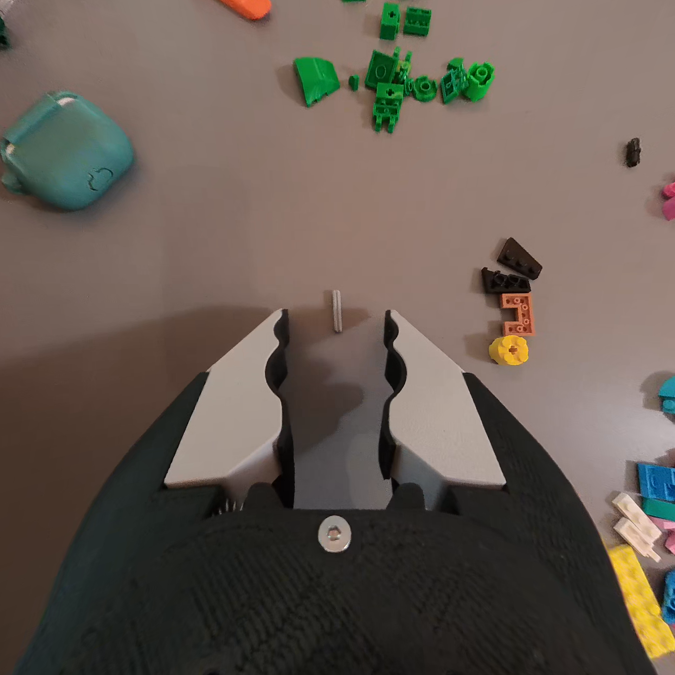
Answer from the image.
Which of the surface at (67, 469) and the surface at (183, 91) is the camera farther from? surface at (183, 91)
Estimate the distance that separates the surface at (67, 469) and the surface at (266, 633). (in mm) Just the number. 174
The surface at (243, 650) is how far from the surface at (183, 91)? (in mm) Just the number. 255
Please tell me whether the surface at (243, 650) or the surface at (474, 307) is farther from the camera. surface at (474, 307)
Guess how far the surface at (266, 633) is from the lens. (in mm) Just the number. 40
The surface at (364, 436) and the surface at (221, 431): which one is nearer to the camera? surface at (221, 431)
How long would a straight line from the surface at (364, 436) to the surface at (474, 307) be? (in mm) Just the number. 97
